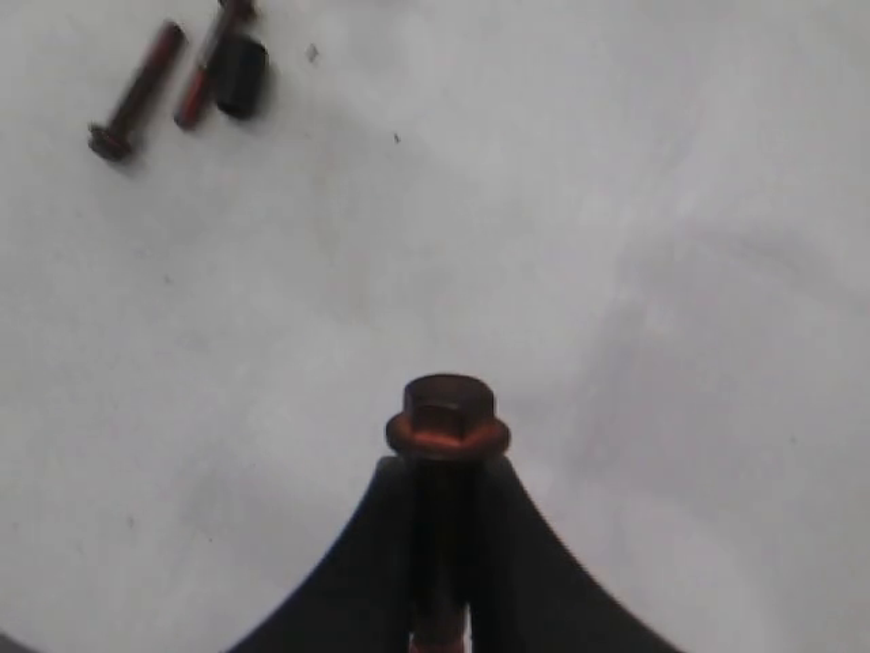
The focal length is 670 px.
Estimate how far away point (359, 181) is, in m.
0.349
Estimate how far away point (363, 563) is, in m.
0.083
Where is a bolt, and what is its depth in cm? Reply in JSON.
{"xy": [110, 142], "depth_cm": 32.9}
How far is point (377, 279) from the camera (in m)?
0.339
